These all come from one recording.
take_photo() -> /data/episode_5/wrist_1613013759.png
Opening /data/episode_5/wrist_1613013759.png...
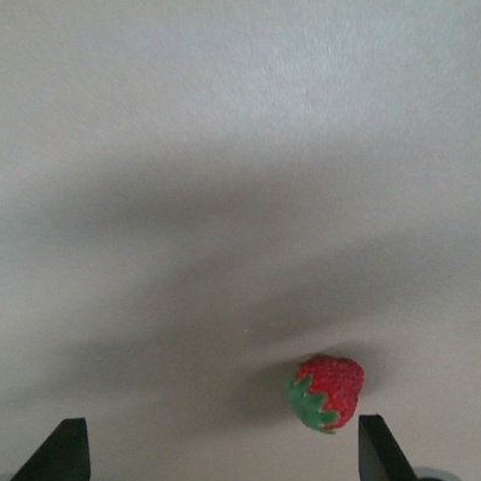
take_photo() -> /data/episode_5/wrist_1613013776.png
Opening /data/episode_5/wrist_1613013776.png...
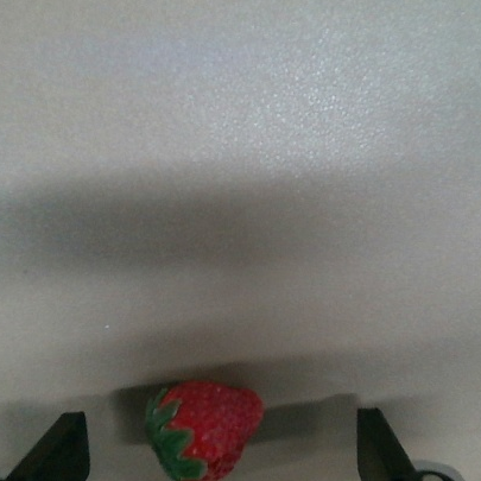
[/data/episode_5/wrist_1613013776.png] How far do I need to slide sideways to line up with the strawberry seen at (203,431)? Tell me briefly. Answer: Should be 4 mm to the left.
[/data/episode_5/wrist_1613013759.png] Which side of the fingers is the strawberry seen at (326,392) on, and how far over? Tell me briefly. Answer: Around 42 mm to the right.
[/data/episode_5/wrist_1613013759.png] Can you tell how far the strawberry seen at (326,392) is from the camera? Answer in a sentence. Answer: Its depth is about 196 mm.
